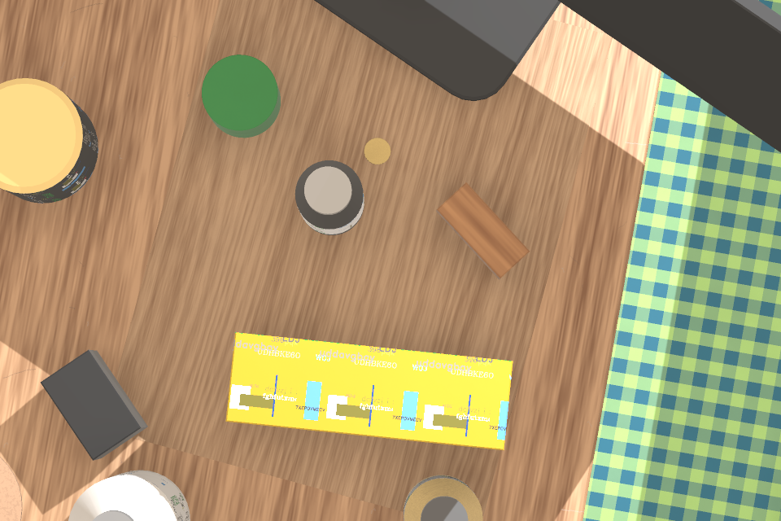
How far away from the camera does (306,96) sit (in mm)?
1983

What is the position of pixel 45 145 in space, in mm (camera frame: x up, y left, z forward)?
(73, 220, 1871)

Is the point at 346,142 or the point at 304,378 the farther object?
the point at 346,142

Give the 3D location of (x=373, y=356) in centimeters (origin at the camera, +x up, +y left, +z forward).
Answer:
(-5.8, 1.1, 176.6)

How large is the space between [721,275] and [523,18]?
0.932 meters

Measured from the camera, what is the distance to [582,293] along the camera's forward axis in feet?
6.489

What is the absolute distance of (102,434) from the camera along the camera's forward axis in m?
1.914

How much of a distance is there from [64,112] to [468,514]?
14.33 inches

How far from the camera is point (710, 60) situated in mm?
1740

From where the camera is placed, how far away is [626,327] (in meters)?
2.857

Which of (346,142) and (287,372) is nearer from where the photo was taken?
(287,372)

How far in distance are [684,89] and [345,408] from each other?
117.4cm

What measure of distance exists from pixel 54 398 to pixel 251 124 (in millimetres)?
221

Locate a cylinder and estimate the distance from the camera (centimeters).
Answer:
(241, 96), 192.5 centimeters

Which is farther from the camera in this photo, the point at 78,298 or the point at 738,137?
the point at 738,137

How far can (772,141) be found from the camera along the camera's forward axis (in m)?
1.871

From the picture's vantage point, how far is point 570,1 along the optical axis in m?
1.866

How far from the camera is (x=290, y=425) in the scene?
176.4 centimetres
